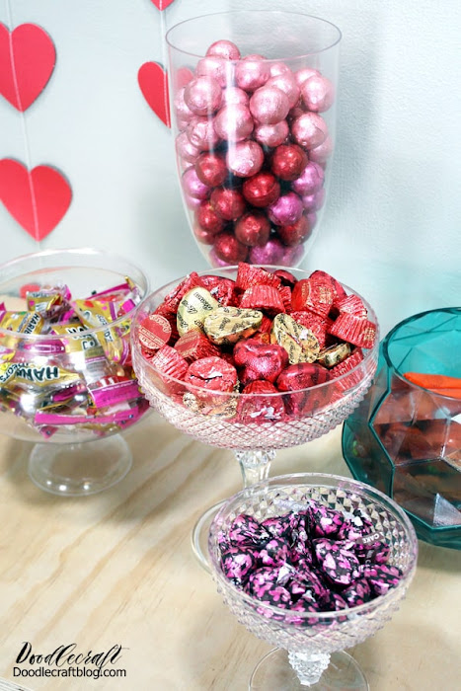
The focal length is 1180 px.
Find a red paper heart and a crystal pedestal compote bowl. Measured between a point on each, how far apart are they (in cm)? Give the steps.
Red paper heart: at (155, 89), depth ≈ 102.5 cm
Crystal pedestal compote bowl: at (248, 412), depth ≈ 72.6 cm
Difference across the image ≈ 27.5 cm
Depth difference = 102.5 − 72.6 = 29.9 cm
Total distance = √(difference across the image² + depth difference²) = √(27.5² + 29.9²) = 40.6 cm
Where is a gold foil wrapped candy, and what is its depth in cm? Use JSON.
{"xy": [231, 324], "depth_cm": 76.5}
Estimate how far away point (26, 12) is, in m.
1.06
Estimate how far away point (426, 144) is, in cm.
91.2
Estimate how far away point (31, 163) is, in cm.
116.4
